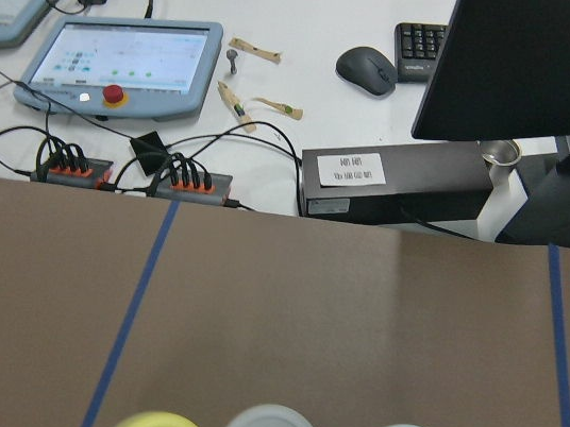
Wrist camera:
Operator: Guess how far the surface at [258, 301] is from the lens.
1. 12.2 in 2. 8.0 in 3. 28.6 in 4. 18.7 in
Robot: 4. 18.7 in
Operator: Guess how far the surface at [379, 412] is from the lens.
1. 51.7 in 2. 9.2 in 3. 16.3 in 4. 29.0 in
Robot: 3. 16.3 in
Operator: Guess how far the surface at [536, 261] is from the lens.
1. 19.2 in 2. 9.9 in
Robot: 1. 19.2 in
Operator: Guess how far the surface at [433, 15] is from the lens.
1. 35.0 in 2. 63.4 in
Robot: 1. 35.0 in
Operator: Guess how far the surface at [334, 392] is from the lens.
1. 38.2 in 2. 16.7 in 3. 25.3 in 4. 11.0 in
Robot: 2. 16.7 in
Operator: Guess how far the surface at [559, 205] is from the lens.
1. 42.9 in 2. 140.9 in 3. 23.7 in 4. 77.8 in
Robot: 3. 23.7 in
